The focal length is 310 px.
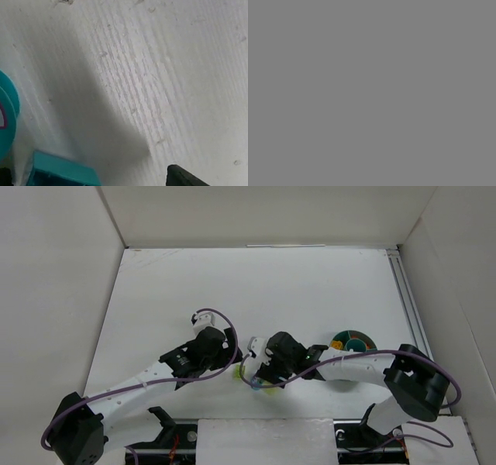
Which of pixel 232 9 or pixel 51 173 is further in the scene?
pixel 232 9

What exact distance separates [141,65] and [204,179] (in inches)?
2.99

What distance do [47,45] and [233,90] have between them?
98 millimetres

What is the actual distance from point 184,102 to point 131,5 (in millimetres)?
55

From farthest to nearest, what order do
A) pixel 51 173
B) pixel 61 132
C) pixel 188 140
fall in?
pixel 188 140 → pixel 61 132 → pixel 51 173

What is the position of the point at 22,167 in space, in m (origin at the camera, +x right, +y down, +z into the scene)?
(-0.049, 0.036, 0.146)

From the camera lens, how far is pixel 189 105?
0.164 metres

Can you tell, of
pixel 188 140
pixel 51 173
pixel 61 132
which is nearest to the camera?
pixel 51 173

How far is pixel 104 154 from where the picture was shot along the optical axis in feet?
0.512

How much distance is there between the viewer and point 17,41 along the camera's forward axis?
5.32 inches

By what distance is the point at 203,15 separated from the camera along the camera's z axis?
157mm

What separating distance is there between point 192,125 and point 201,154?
0.018m

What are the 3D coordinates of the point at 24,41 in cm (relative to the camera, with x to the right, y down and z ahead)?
(-4.3, -2.2, 13.6)

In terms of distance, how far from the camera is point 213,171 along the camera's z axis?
0.176 m

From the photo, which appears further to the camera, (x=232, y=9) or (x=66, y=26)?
(x=232, y=9)

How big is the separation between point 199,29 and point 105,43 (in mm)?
47

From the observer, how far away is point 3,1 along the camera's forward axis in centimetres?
13.1

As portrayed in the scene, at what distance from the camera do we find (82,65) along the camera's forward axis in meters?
0.145

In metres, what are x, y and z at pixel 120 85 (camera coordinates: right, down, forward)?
(-0.002, -0.003, 0.152)

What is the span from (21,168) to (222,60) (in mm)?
114

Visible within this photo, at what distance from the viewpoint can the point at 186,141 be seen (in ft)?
0.550

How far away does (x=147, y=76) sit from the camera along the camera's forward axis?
0.155 meters

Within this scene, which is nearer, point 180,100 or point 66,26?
point 66,26
